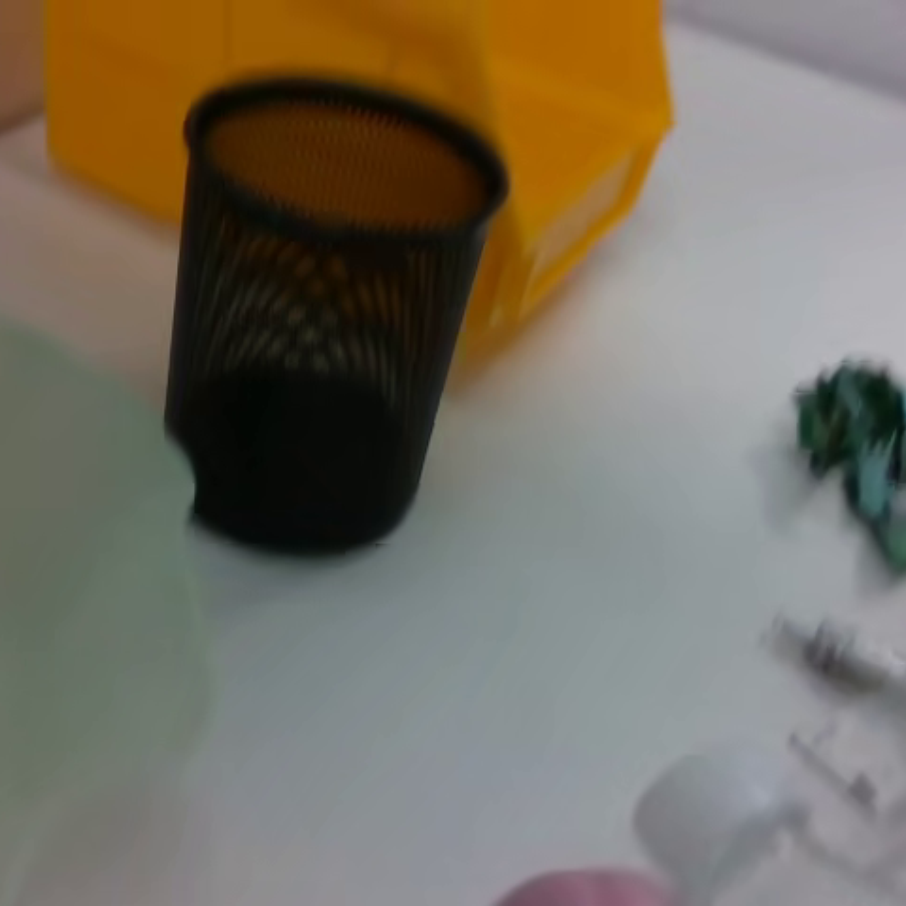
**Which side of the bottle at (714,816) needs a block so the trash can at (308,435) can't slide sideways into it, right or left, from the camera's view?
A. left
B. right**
A

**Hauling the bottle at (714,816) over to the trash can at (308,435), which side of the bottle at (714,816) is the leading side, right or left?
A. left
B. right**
A

